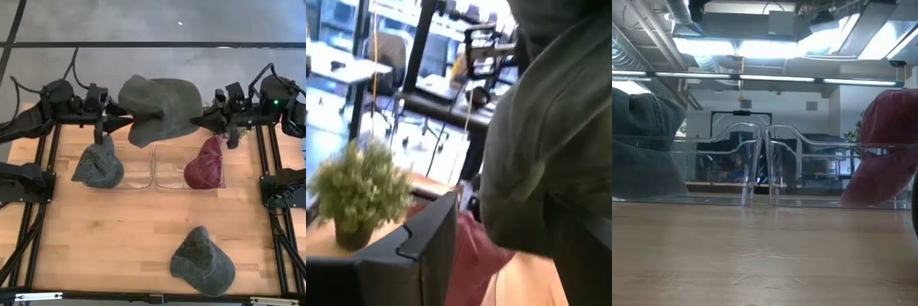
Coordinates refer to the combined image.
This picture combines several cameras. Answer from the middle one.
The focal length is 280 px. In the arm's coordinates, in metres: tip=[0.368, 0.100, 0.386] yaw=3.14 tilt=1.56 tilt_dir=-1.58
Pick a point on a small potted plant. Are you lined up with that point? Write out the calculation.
Small potted plant: pixel (360, 191)
Spot straight below the gripper: (494, 203)
Error right in the image ≈ -0.132 m
Error up in the image ≈ 0.307 m
Image right, in the arm's axes = (cos(yaw), sin(yaw)) = (cos(3.14), sin(3.14)) = (-1.000, 0.002)
Image up, in the arm's axes = (-sin(yaw), cos(yaw)) = (-0.002, -1.000)
Move = error right · image right + error up · image up = -0.132 · (-1.000, 0.002) + 0.307 · (-0.002, -1.000) = (0.131, -0.307) m
Target = tip + move = (0.368, 0.100) + (0.131, -0.307) = (0.499, -0.207) m
Distance to move = √(0.131² + (-0.307)²) = 0.334 m
Lined up (within 0.02 m)? 0.334 ≥ 0.02, so no
